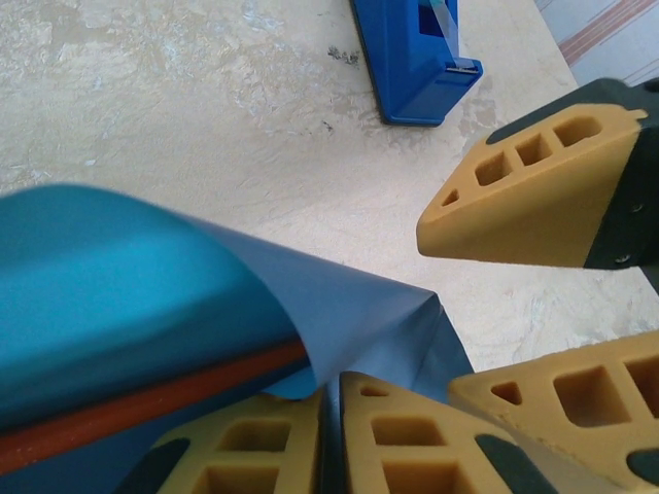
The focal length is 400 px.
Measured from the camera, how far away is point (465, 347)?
0.304 m

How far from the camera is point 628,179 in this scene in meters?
0.110

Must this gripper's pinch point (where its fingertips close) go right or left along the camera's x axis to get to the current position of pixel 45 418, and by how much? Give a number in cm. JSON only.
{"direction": "left", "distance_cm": 5.5}

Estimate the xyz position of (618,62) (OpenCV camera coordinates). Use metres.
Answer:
(0.373, -0.232, 0.505)

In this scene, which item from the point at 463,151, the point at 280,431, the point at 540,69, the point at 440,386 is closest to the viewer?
the point at 280,431

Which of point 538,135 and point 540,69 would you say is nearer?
point 538,135

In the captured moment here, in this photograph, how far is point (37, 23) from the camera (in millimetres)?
239

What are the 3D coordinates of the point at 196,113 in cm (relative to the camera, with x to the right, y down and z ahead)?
(-8.6, -8.7, 26.5)

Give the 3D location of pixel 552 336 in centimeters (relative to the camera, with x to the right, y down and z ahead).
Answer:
(19.7, 8.0, 34.6)

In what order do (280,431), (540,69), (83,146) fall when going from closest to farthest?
(280,431) → (83,146) → (540,69)

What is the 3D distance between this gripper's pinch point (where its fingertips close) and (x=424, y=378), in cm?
3.1

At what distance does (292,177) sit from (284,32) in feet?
0.411

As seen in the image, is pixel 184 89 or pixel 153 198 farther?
pixel 184 89

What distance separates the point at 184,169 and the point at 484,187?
0.633 ft

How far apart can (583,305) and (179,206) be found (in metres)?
0.365

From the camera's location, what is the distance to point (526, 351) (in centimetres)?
32.8

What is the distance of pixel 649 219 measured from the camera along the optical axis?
0.406 feet

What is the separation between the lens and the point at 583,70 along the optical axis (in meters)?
0.539

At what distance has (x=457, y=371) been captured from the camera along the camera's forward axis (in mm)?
115

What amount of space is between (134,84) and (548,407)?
10.82 inches

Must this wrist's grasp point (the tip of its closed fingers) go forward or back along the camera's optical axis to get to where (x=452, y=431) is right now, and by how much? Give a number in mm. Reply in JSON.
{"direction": "back", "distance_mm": 29}

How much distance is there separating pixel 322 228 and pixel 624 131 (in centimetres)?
19.7

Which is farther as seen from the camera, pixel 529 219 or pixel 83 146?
pixel 83 146

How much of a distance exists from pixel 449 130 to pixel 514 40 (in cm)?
18.3

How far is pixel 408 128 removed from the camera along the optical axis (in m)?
0.341

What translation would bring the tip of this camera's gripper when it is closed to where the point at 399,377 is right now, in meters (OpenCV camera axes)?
(0.019, 0.001, 0.012)

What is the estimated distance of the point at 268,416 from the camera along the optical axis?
7.2 cm
